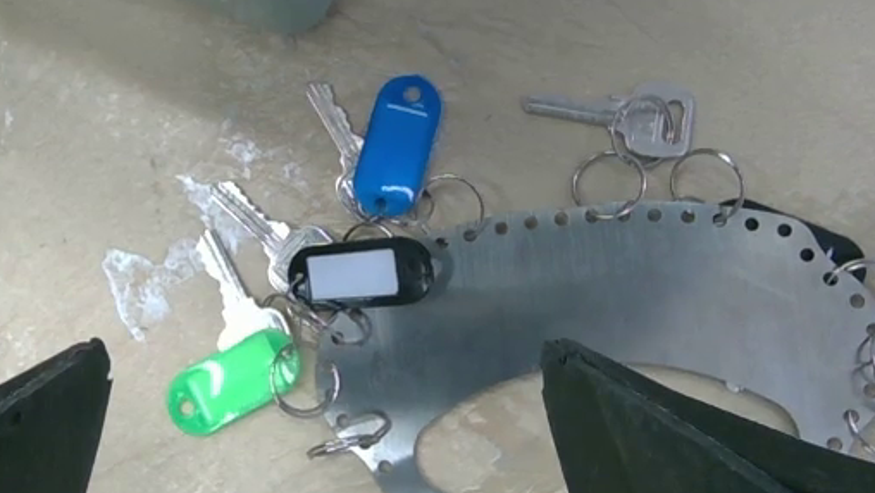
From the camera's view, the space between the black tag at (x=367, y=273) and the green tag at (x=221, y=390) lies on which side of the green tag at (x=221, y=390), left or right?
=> Right
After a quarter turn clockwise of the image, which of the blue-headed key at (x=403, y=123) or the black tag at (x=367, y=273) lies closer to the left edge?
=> The black tag
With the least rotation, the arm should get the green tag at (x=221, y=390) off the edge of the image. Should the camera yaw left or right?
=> Right
